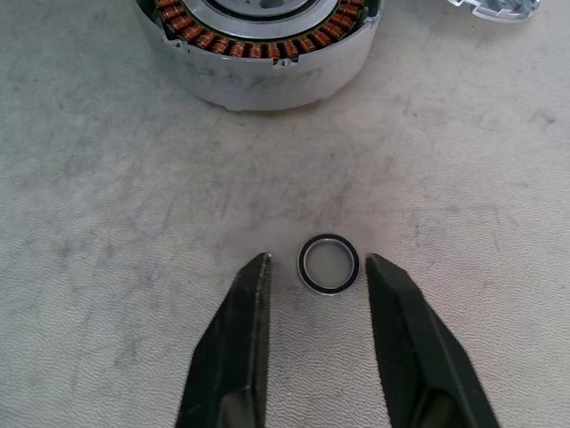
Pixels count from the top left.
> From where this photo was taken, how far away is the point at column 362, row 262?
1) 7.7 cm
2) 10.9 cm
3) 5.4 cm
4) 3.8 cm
2
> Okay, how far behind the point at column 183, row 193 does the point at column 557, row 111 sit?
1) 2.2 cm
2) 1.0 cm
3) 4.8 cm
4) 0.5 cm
1
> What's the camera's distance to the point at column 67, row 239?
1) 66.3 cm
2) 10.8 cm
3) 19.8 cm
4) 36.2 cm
2
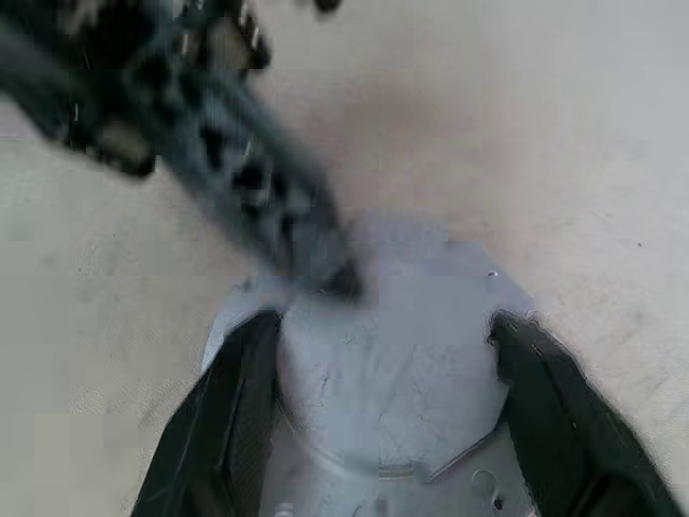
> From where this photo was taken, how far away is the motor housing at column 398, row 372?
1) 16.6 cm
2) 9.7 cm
2
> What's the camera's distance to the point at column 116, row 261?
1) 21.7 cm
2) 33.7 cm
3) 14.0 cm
3
